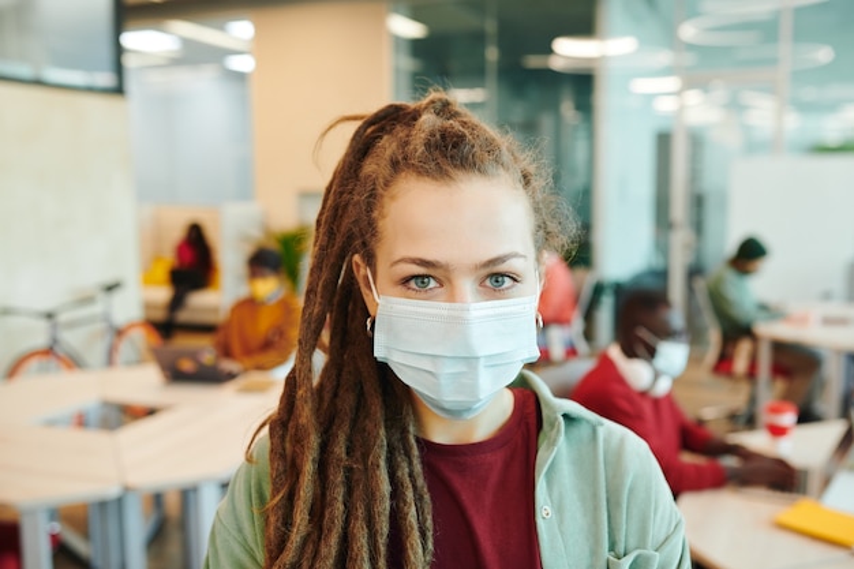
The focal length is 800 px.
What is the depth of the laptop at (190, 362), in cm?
365.2
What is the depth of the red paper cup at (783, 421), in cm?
278.3
